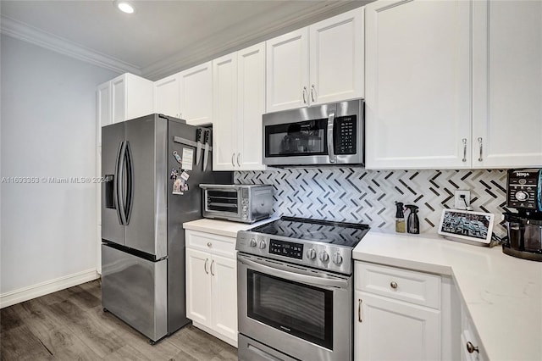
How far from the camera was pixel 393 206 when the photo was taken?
5.90 feet

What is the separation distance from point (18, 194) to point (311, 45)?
3.25 meters

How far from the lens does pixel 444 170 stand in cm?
164

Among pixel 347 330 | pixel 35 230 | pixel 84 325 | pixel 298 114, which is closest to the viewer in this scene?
pixel 347 330

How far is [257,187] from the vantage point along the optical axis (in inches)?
81.9

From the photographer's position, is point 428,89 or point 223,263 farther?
point 223,263

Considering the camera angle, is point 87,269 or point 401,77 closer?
point 401,77

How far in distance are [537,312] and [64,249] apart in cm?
390

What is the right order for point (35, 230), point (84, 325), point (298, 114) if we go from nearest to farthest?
point (298, 114) < point (84, 325) < point (35, 230)

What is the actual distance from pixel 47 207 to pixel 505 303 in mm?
3814

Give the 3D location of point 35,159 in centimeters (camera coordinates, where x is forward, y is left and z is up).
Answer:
(265, 257, 23)

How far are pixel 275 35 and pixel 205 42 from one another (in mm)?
893

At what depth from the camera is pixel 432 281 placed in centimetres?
117

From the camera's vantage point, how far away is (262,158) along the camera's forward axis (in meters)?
1.96

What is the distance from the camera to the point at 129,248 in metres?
2.14

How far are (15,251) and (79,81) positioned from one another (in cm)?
202

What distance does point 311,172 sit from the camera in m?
2.17

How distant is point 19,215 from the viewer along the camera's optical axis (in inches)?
101

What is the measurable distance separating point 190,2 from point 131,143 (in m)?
1.33

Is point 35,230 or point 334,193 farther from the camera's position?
point 35,230

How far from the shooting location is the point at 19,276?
8.40 ft

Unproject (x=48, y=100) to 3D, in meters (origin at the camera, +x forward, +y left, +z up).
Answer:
(2.74, 2.50, 0.90)

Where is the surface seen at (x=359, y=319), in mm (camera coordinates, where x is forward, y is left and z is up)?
(1339, -487, -762)
